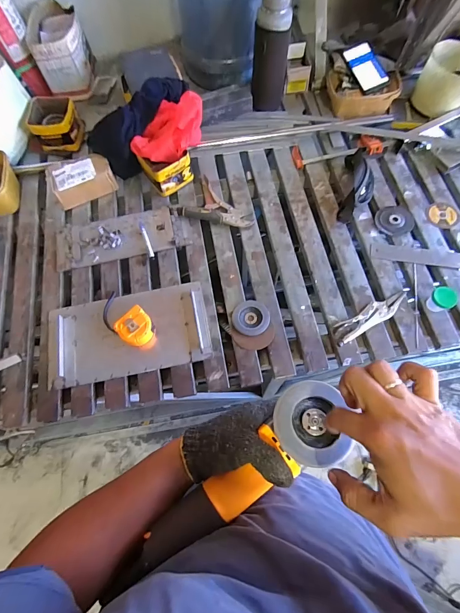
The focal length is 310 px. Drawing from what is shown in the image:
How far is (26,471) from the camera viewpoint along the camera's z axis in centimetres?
139.3

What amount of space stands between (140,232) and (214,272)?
0.740ft

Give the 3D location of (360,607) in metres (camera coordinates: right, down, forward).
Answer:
(0.103, 0.237, 0.238)

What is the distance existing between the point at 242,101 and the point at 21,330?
2.886 ft

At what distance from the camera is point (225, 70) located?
100.0 centimetres

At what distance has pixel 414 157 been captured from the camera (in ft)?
3.007

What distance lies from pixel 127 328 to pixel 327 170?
0.712 meters

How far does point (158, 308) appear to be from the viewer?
774mm

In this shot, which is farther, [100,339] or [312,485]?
[100,339]

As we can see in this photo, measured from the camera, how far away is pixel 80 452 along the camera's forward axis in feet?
4.676

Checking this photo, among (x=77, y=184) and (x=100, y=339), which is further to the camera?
(x=77, y=184)

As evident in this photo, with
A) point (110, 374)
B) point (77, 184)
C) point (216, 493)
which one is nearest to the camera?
point (216, 493)

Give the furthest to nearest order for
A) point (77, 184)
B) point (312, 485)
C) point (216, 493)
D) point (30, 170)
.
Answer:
1. point (30, 170)
2. point (77, 184)
3. point (312, 485)
4. point (216, 493)

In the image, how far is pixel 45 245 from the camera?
33.56 inches

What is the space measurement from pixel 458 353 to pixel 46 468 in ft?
6.317

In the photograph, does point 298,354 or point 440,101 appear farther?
point 440,101

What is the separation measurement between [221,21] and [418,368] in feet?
3.493

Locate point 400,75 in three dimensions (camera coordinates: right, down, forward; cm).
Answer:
(48.3, -65.4, 93.5)

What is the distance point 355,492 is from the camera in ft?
0.897

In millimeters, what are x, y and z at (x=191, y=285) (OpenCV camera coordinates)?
(-98, -51, 791)

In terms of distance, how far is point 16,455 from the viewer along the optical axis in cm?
140.1

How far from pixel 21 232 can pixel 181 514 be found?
862 millimetres

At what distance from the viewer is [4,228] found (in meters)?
0.862
